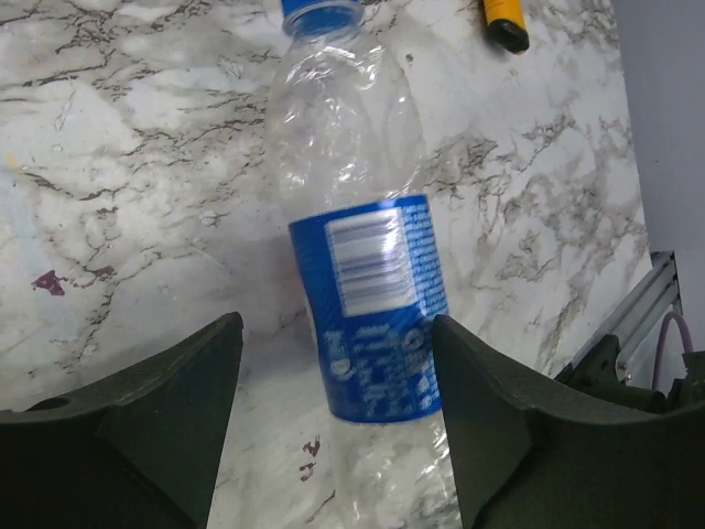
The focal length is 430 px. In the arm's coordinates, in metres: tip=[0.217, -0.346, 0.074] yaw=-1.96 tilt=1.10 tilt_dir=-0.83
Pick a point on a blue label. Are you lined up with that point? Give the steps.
Blue label: pixel (368, 258)
Going straight down, the gripper lands at: (336, 324)
Offset right in the picture ≈ 0.004 m
Offset up in the picture ≈ 0.022 m
Picture right, in the arm's axes = (cos(yaw), sin(yaw)) = (cos(-1.96), sin(-1.96)) = (-0.379, -0.925)
Picture up, in the arm's axes = (-sin(yaw), cos(yaw)) = (0.925, -0.379)
Move = offset right * picture right + offset up * picture up = 0.004 * (-0.379, -0.925) + 0.022 * (0.925, -0.379) = (0.019, -0.012) m
Goal = tip + move = (0.217, -0.346) + (0.019, -0.012) = (0.236, -0.358) m
Length of the move = sqrt(0.019^2 + (-0.012)^2) = 0.022 m
Lined up (within 0.02 m)? 0.022 >= 0.02, so no
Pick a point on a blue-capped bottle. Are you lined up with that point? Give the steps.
Blue-capped bottle: pixel (368, 236)
Going straight down, the gripper lands at: (336, 324)
Offset right in the picture ≈ 0.003 m
Offset up in the picture ≈ 0.029 m
Picture right, in the arm's axes = (cos(yaw), sin(yaw)) = (cos(-1.96), sin(-1.96)) = (-0.379, -0.925)
Picture up, in the arm's axes = (-sin(yaw), cos(yaw)) = (0.925, -0.379)
Move = offset right * picture right + offset up * picture up = 0.003 * (-0.379, -0.925) + 0.029 * (0.925, -0.379) = (0.026, -0.014) m
Goal = tip + move = (0.217, -0.346) + (0.026, -0.014) = (0.243, -0.360) m
Length of the move = sqrt(0.026^2 + (-0.014)^2) = 0.030 m
Lined up (within 0.02 m)? 0.030 >= 0.02, so no
